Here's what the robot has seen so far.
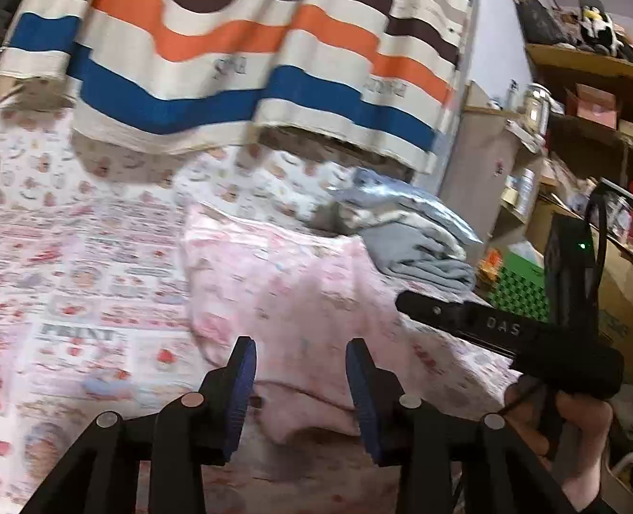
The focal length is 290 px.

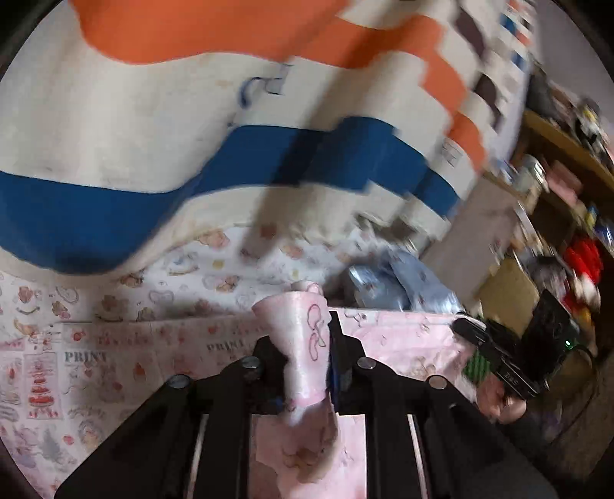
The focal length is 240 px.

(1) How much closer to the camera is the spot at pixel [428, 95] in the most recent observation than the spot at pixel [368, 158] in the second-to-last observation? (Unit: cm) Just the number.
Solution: 59.4
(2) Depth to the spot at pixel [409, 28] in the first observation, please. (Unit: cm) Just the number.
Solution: 52.5
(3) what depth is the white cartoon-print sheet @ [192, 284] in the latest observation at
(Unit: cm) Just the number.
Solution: 27.6
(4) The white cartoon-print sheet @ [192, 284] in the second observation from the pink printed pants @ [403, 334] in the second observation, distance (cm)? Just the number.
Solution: 25.3
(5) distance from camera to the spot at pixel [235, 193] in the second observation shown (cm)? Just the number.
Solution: 22.4
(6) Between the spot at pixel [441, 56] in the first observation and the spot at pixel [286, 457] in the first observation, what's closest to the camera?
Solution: spot at pixel [286, 457] in the first observation
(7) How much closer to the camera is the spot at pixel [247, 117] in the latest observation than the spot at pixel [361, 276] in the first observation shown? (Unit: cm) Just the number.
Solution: 19.8
